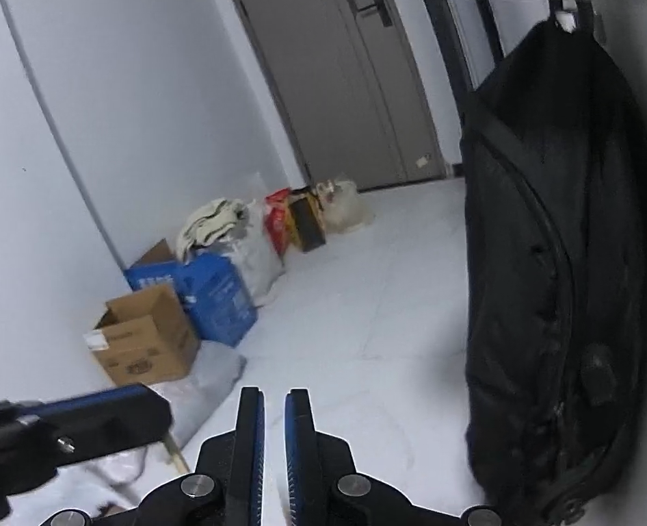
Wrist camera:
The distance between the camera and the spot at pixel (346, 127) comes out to two hundred twenty-nine centimetres.
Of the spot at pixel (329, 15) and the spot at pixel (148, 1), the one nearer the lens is the spot at pixel (148, 1).
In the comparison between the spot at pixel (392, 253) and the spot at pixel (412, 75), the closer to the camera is the spot at pixel (392, 253).
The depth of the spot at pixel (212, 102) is one hundred eighty-nine centimetres.
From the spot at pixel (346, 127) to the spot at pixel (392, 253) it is ninety-eight centimetres.
